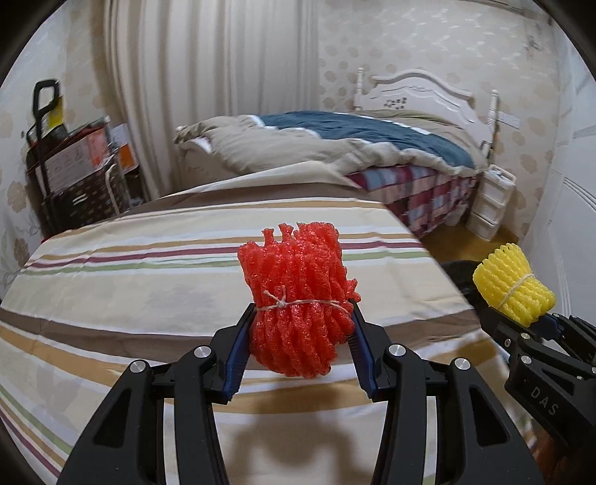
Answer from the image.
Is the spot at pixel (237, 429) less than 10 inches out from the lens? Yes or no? yes
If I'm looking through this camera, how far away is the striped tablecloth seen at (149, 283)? 22.0 centimetres
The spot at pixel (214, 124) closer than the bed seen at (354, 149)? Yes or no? no
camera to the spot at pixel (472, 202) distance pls 145.7 centimetres
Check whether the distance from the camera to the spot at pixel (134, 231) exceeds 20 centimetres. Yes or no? yes
